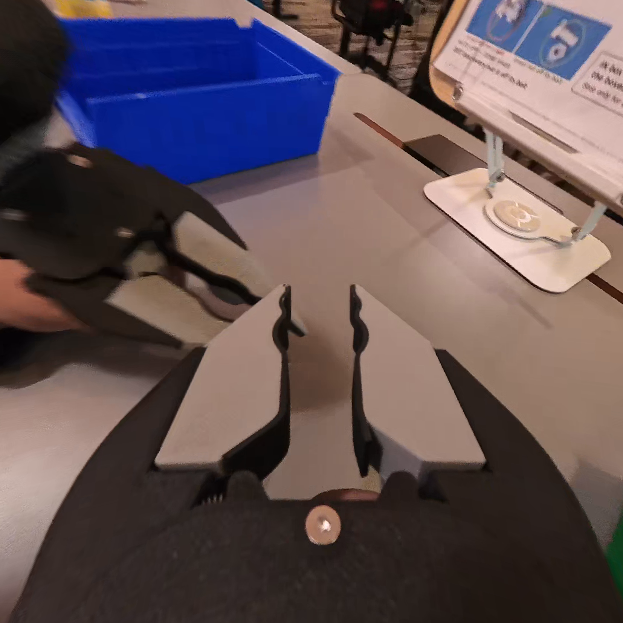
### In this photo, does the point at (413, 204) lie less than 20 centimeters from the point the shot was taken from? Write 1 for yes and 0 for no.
0

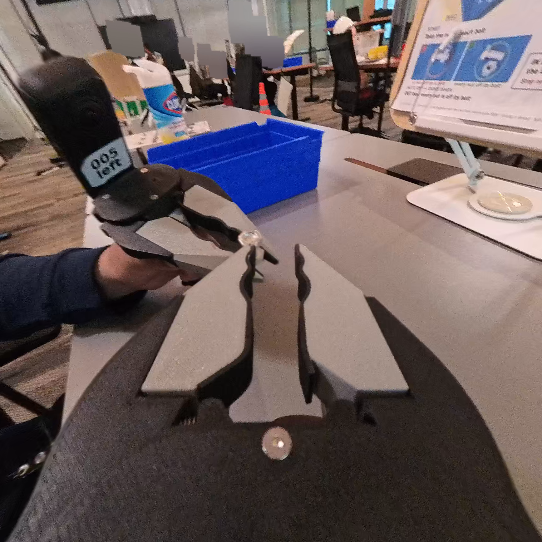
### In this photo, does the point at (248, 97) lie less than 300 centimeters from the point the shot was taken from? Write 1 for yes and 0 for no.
1

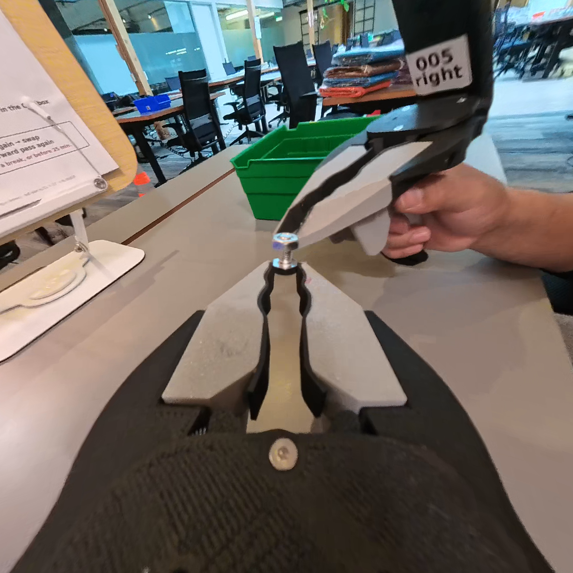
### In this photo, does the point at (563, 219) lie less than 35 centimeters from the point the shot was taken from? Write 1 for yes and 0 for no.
1

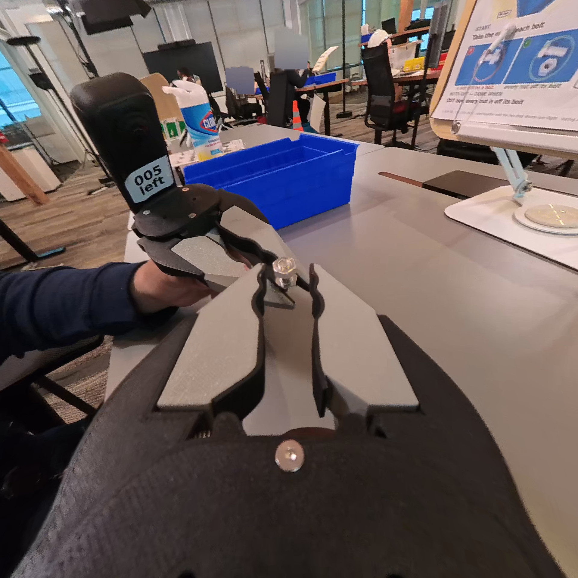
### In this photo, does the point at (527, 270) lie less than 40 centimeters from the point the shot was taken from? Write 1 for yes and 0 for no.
1

